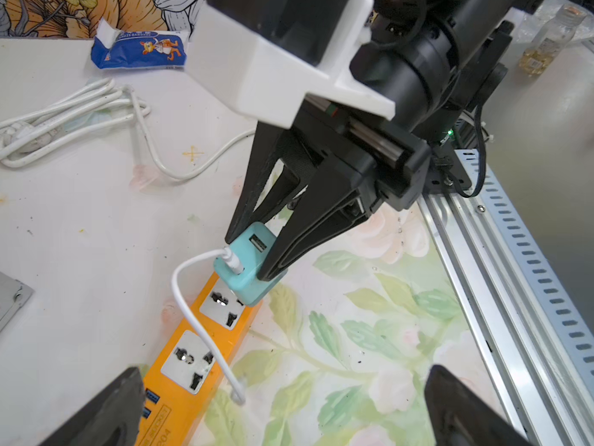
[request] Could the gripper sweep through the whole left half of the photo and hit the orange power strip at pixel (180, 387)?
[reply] yes
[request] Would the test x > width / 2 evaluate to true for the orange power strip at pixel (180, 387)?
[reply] no
